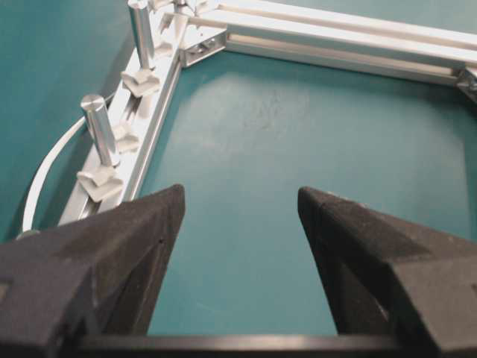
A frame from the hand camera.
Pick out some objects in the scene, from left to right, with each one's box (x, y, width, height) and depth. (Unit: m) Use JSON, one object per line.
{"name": "white cable", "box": [17, 93, 98, 146], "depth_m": 0.304}
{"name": "metal corner bracket", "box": [60, 0, 417, 224], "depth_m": 0.353}
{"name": "aluminum profile frame", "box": [60, 0, 417, 357], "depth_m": 0.362}
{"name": "metal cylinder", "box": [80, 94, 40, 72], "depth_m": 0.244}
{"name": "metal cylinder", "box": [127, 0, 28, 69], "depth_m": 0.295}

